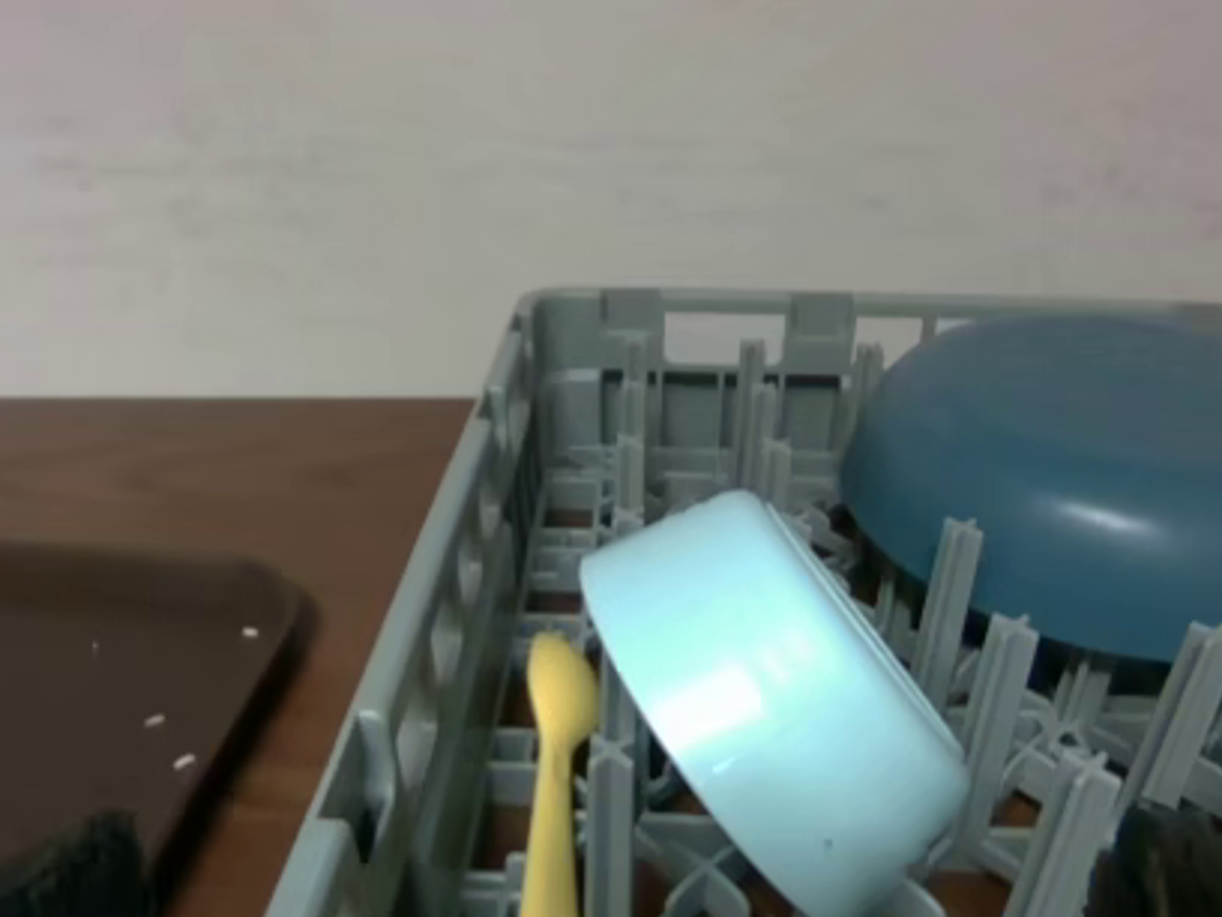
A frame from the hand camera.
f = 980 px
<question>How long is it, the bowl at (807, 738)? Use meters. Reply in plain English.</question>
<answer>In the real world, the longest dimension of the bowl at (807, 738) is about 0.100 m.</answer>
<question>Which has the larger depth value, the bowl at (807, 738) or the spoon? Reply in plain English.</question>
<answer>Of the two, the bowl at (807, 738) and the spoon, the farther is the spoon.</answer>
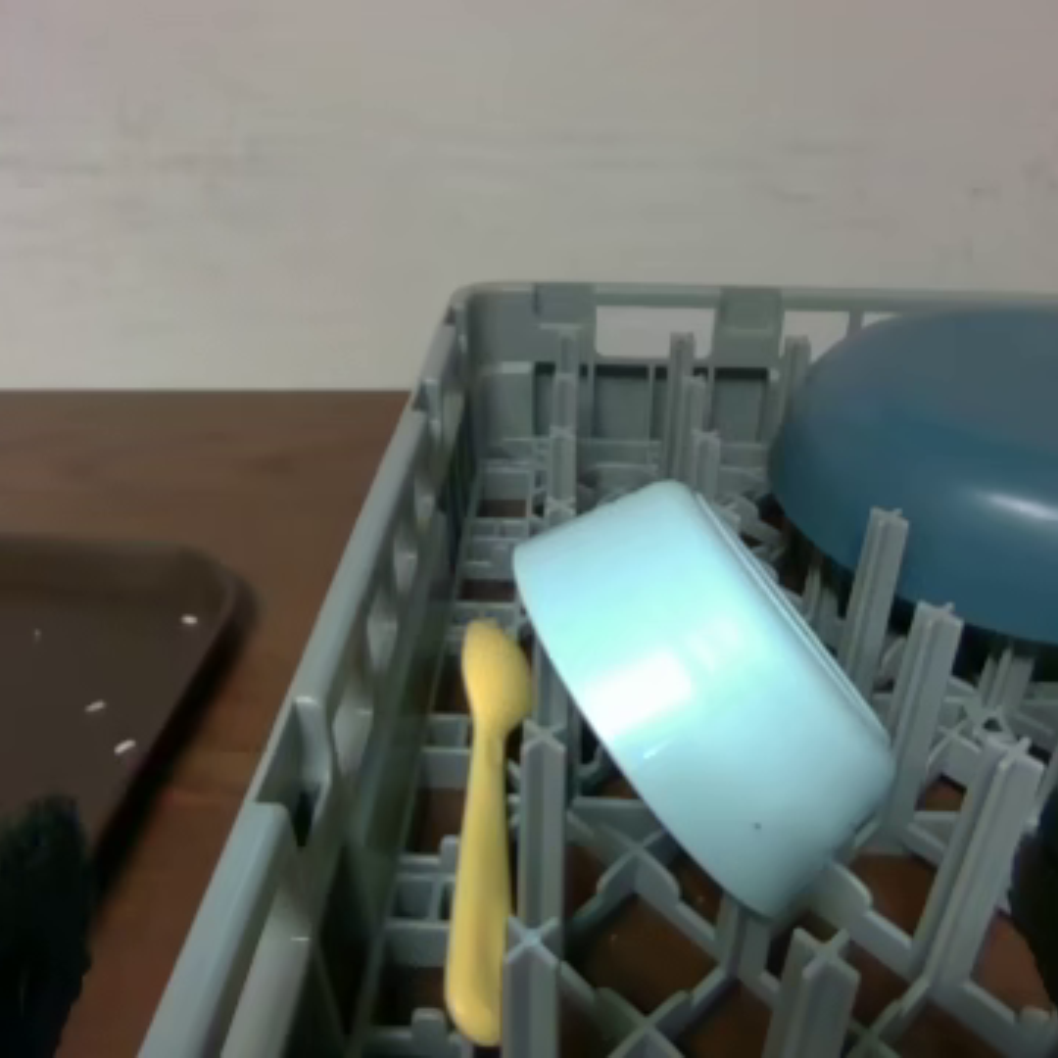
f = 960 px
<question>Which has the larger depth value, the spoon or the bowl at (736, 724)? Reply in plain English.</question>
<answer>Of the two, the spoon and the bowl at (736, 724), the farther is the spoon.</answer>
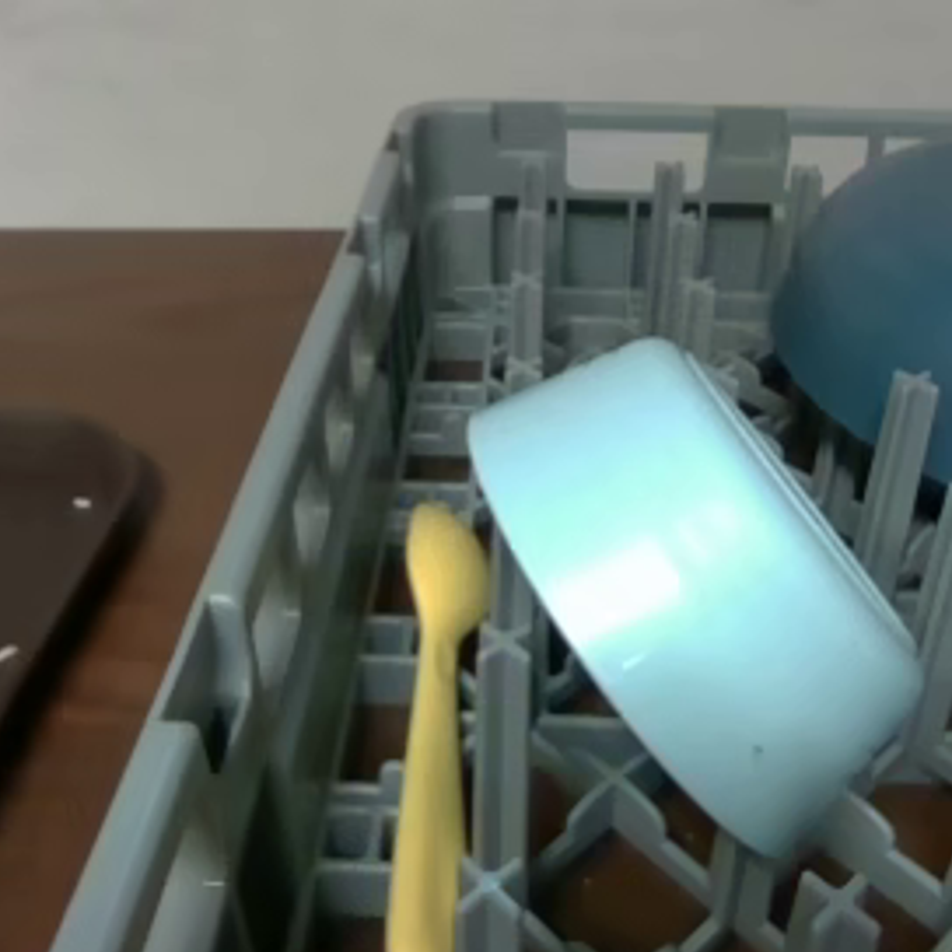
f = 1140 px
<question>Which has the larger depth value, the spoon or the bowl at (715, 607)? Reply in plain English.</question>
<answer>Of the two, the spoon and the bowl at (715, 607), the farther is the spoon.</answer>
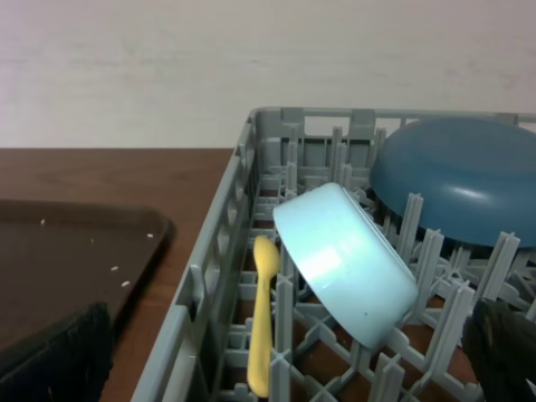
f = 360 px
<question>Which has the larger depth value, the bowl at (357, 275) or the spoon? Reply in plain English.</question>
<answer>Of the two, the bowl at (357, 275) and the spoon, the farther is the spoon.</answer>
